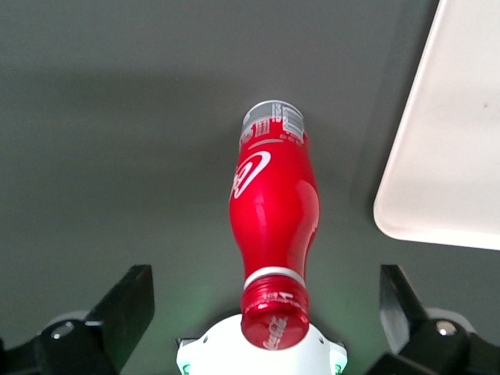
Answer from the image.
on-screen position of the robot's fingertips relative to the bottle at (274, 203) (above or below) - Below
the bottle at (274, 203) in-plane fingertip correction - Right: 0.003 m and up: 0.016 m
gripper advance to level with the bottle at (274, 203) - 0.040 m
